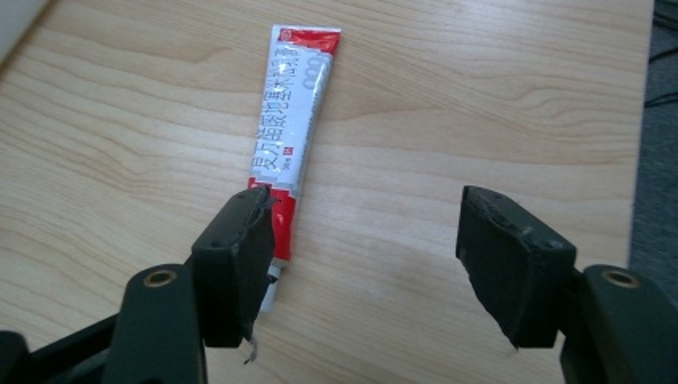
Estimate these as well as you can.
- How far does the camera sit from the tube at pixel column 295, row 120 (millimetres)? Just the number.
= 143
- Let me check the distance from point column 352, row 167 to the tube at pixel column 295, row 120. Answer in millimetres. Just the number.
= 32
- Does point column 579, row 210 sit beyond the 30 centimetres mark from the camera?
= no
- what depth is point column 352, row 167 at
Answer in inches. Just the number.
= 6.0
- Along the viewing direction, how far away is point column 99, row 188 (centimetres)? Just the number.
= 15.1
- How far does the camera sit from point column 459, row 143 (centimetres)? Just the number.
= 15.4
